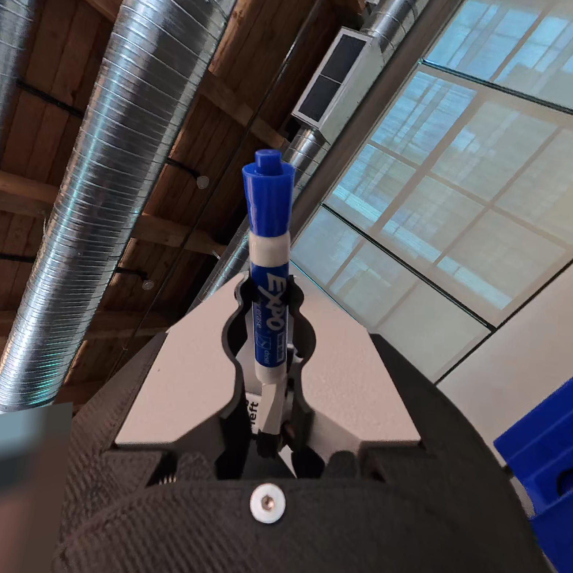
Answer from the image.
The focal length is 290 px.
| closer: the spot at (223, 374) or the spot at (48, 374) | spot at (223, 374) |
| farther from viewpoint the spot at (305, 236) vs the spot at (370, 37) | spot at (305, 236) |
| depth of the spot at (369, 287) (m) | 3.01 |
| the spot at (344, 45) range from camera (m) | 2.30 |
